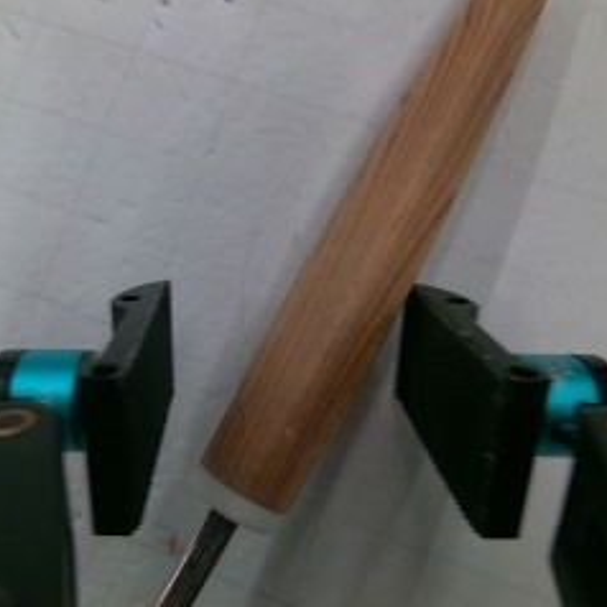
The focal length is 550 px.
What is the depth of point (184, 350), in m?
0.113
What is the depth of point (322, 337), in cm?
8.8
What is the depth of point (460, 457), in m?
0.077
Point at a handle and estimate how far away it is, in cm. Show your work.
Location: (304, 378)
Edges: (332, 214), (423, 261)
Apparent size = √((423 - 332)² + (261 - 214)²) = 102 px
Real size ≈ 1.7 cm
Depth = focal length × real size / apparent size = 550 × 1.7 / 102 = 9.2 cm
